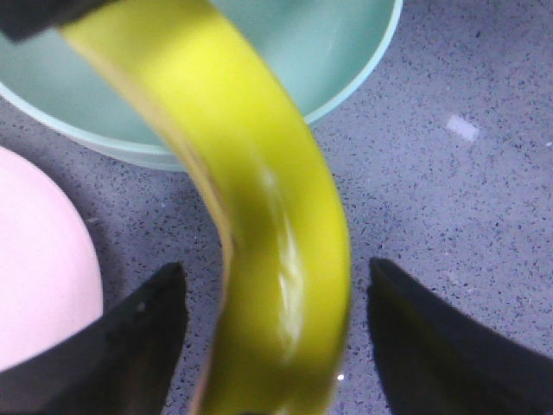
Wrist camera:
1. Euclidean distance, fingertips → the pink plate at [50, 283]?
0.150 m
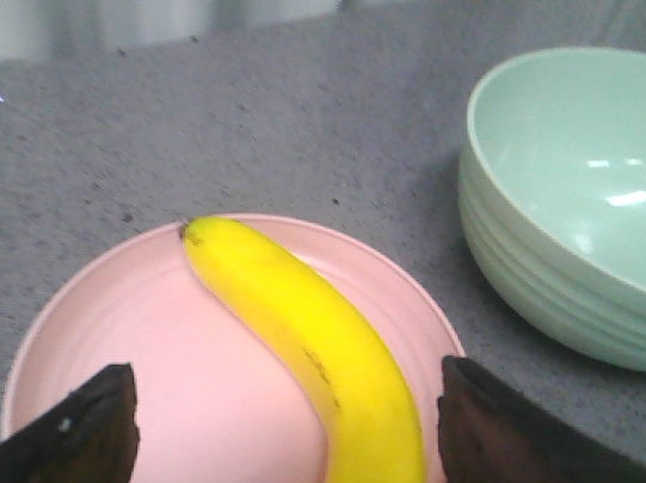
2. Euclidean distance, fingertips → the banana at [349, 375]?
0.123 m
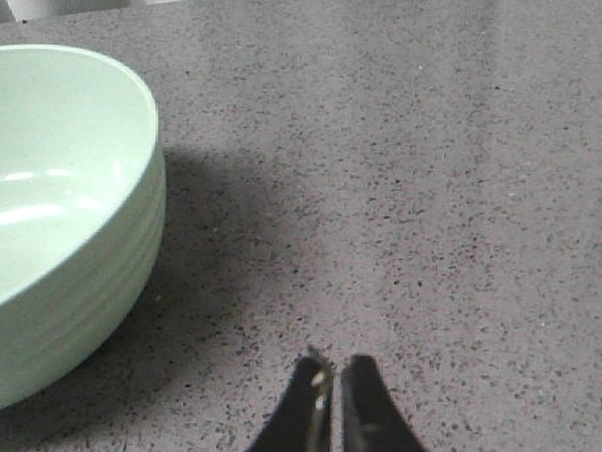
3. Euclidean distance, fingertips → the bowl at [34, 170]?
0.296 m
